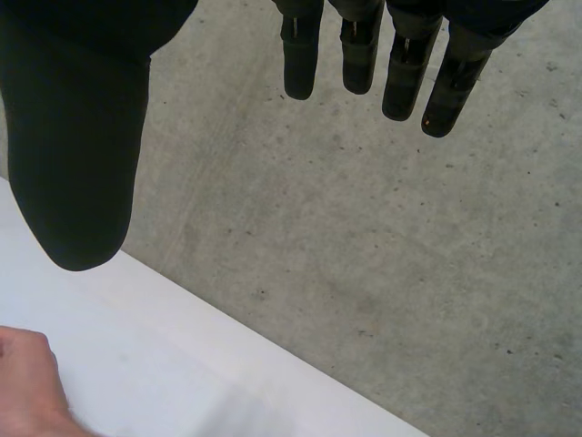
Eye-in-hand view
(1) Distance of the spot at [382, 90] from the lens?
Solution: About 62.7 centimeters.
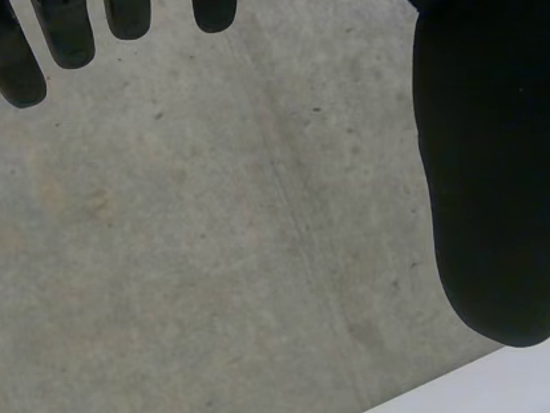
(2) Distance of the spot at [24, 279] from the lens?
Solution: About 64.6 centimeters.
